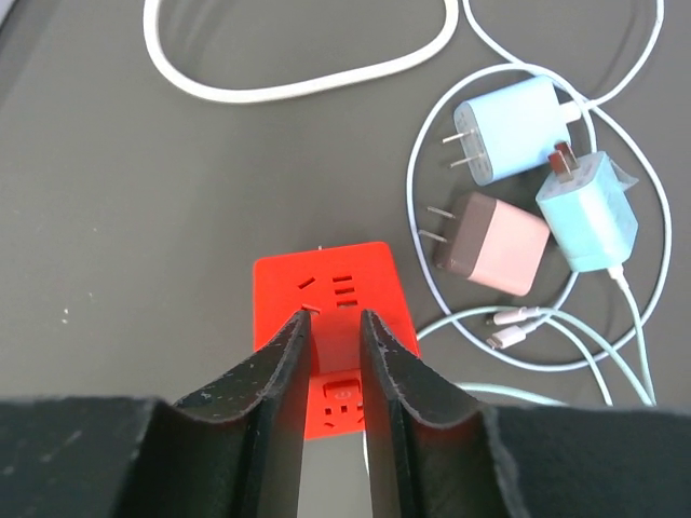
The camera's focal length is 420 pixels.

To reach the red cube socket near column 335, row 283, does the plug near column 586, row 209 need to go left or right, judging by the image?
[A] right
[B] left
B
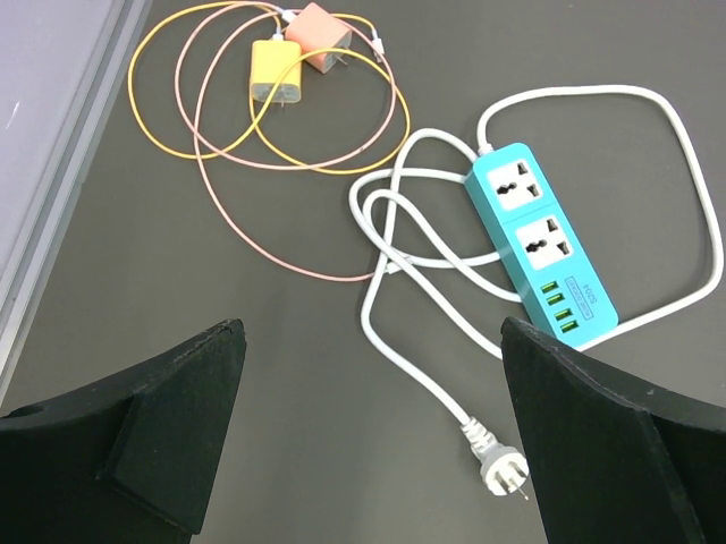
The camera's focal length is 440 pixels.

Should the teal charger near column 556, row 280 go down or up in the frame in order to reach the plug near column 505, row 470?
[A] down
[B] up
A
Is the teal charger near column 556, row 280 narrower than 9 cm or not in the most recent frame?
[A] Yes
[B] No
A
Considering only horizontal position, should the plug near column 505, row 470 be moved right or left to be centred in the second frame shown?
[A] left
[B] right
A
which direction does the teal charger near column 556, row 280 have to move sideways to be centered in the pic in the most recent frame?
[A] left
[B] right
A
